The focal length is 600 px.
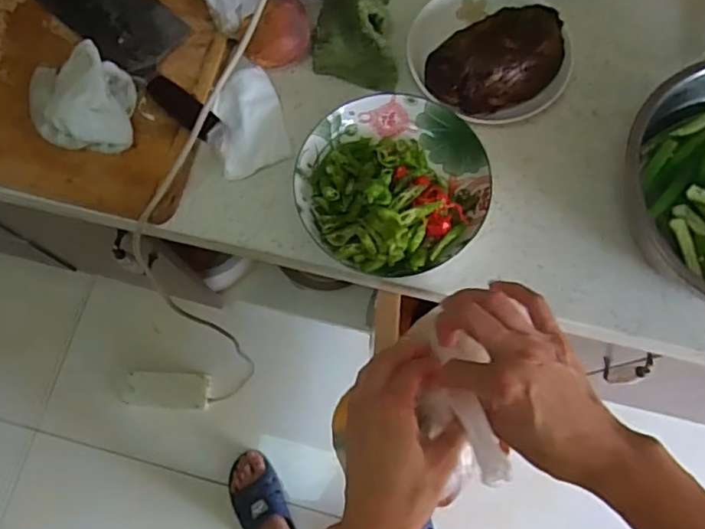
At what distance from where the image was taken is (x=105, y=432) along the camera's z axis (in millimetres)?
1305

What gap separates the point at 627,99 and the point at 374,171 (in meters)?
0.296

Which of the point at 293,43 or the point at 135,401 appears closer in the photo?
the point at 293,43

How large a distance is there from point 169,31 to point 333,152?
9.14 inches

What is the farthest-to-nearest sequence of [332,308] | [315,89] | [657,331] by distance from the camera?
[332,308]
[315,89]
[657,331]

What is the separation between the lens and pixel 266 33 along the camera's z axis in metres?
0.638

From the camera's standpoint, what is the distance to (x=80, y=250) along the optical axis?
1.268m

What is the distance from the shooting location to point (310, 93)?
2.200ft

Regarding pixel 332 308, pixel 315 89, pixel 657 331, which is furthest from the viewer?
pixel 332 308

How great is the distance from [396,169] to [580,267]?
0.215 metres

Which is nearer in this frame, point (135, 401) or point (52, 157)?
point (52, 157)

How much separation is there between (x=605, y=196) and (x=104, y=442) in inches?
44.88

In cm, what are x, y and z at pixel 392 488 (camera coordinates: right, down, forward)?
(2.5, 14.2, 38.9)

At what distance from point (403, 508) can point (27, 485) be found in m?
1.219

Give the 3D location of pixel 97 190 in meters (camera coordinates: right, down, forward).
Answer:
(-0.269, -0.079, 0.620)

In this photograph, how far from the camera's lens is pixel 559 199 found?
641 mm

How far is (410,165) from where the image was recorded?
0.621 m

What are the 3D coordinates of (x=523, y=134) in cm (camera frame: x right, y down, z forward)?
(18.5, -14.2, 65.4)

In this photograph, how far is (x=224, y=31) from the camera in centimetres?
65.2

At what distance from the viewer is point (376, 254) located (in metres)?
0.584

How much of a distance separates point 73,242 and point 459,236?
3.170 feet

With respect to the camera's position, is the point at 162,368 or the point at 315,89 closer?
the point at 315,89

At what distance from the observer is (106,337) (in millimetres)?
1351
